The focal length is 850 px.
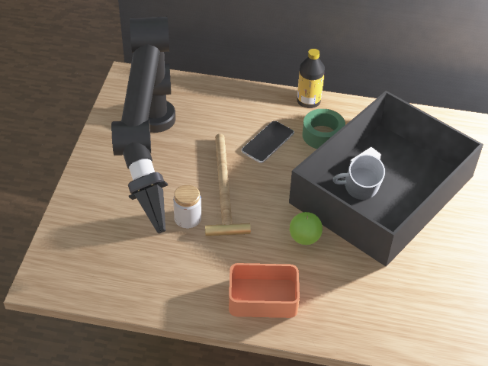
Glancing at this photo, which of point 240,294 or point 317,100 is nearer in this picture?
point 240,294

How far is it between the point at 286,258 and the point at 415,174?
0.450 m

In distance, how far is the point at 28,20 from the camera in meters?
4.147

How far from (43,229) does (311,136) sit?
73.6 centimetres

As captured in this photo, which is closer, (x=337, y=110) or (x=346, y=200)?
(x=346, y=200)

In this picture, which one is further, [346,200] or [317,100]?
[317,100]

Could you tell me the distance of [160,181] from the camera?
6.455 feet

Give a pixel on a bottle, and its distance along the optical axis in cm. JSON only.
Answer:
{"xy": [310, 80], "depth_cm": 232.1}

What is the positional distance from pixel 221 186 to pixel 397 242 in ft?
1.533

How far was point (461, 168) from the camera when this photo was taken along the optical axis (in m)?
2.098

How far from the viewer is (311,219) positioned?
6.645ft

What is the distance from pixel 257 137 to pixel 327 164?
21.7cm

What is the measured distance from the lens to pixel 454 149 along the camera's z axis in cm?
221.7

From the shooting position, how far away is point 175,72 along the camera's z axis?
97.90 inches

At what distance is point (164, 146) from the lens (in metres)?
2.282

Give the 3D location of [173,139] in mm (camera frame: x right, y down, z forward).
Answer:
(-191, -117, 2298)

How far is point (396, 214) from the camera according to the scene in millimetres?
2133

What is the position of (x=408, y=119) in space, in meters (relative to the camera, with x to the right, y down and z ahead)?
(0.439, -0.170, 2.268)
